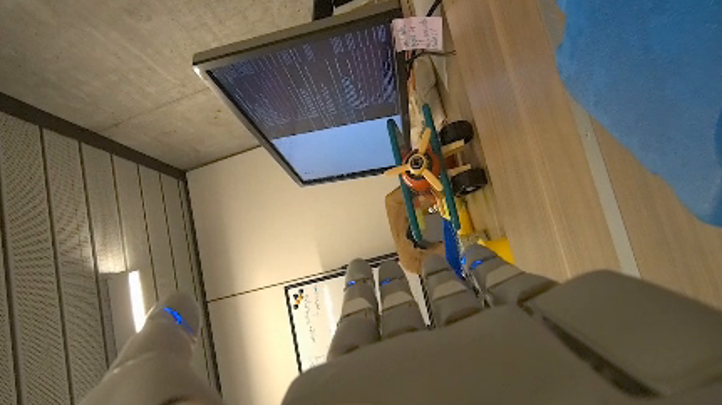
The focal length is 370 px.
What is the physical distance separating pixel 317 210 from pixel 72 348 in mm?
1434

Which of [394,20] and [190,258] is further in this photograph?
[190,258]

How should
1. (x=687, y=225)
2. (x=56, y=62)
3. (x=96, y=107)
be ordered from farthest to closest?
(x=96, y=107) > (x=56, y=62) > (x=687, y=225)

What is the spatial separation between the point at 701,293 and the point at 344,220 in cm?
213.8

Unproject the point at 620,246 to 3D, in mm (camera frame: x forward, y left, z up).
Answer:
(258, -163, -28)

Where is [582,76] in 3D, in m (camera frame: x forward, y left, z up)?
(0.214, -0.112, 0.059)

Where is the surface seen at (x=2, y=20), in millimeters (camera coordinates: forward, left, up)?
(1114, 1155, 538)

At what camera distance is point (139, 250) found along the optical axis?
1.887 metres

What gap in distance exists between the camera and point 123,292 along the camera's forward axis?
1620 millimetres

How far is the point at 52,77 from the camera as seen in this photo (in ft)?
4.548

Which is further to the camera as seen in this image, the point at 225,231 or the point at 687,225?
the point at 225,231

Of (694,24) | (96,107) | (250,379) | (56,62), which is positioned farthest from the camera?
(250,379)

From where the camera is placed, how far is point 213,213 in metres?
2.436

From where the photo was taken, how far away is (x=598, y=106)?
0.204 metres

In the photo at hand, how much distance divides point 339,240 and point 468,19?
6.162 feet

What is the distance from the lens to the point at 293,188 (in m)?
2.397

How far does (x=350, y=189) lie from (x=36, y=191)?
5.223 feet

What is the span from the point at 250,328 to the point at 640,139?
238.9cm

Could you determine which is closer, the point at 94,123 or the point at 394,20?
the point at 394,20

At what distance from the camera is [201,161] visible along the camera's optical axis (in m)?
2.460

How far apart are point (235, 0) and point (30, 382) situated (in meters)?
1.482

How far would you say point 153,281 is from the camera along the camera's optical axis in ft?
6.285

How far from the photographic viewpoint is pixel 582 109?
0.273 metres
